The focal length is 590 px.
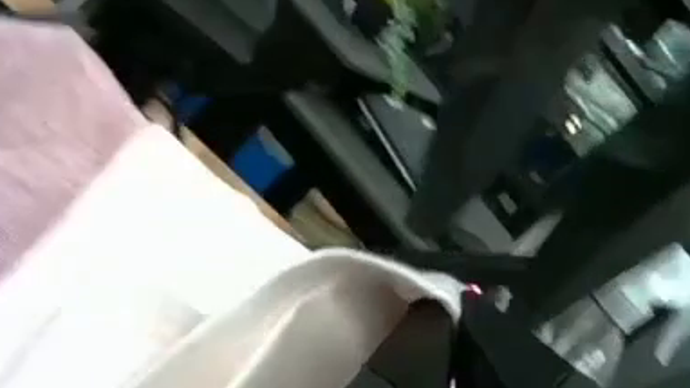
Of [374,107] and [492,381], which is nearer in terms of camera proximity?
[492,381]

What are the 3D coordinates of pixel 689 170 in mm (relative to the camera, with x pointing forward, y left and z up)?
(130, -80, 5)

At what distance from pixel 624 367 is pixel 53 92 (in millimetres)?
350

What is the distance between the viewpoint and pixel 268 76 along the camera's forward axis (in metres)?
0.70

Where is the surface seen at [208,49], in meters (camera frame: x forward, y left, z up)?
(0.377, 0.085, 0.091)

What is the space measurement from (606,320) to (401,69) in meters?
0.55

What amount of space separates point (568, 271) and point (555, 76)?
4.6cm

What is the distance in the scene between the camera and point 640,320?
0.35 m

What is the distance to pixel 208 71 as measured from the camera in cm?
39.2

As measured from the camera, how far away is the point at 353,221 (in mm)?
679

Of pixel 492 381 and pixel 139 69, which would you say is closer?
pixel 492 381

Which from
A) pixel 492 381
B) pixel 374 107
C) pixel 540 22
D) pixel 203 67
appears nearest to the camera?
pixel 492 381

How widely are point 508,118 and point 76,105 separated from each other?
5.18 inches

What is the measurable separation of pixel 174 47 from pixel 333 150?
31.0 centimetres

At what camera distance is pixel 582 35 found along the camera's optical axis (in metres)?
0.12

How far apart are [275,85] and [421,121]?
0.30 m

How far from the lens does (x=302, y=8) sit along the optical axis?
2.195 ft

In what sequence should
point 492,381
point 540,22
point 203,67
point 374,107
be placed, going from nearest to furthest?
point 492,381 → point 540,22 → point 203,67 → point 374,107

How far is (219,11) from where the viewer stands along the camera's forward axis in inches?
14.41

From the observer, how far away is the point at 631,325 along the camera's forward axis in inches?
13.60

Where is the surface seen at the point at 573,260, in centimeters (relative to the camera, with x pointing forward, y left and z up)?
(13.4, -5.4, -1.6)

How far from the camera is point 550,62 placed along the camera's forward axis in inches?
4.71
